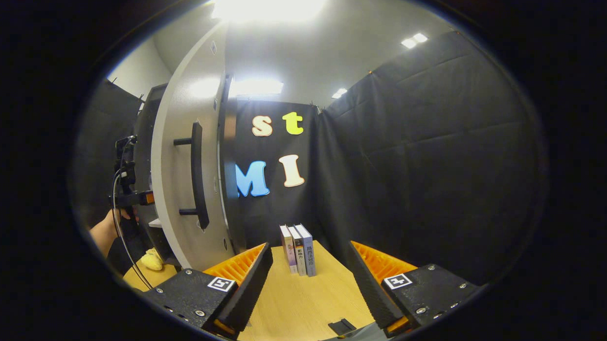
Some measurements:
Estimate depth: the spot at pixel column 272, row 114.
118 cm.
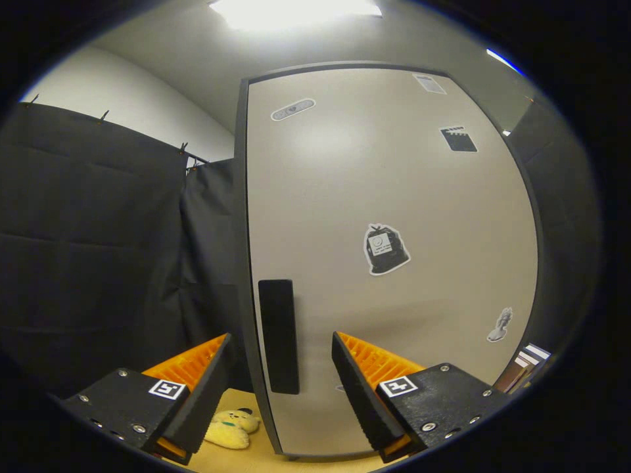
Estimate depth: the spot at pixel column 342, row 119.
22 cm.
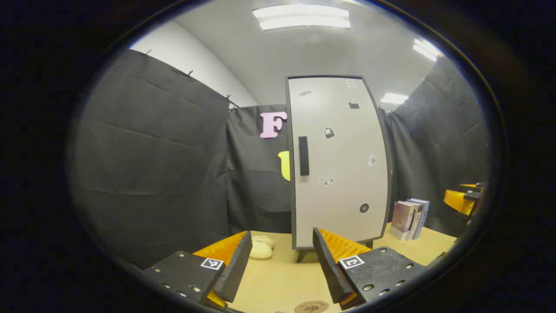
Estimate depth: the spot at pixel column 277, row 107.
146 cm.
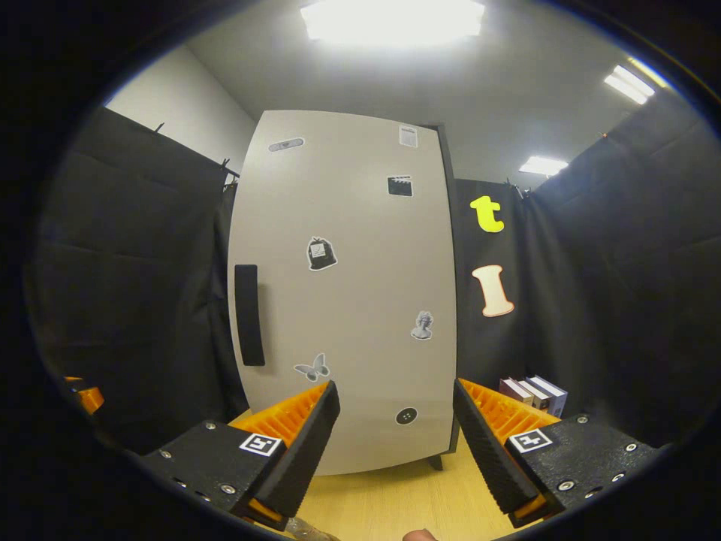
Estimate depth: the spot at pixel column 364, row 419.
31 cm.
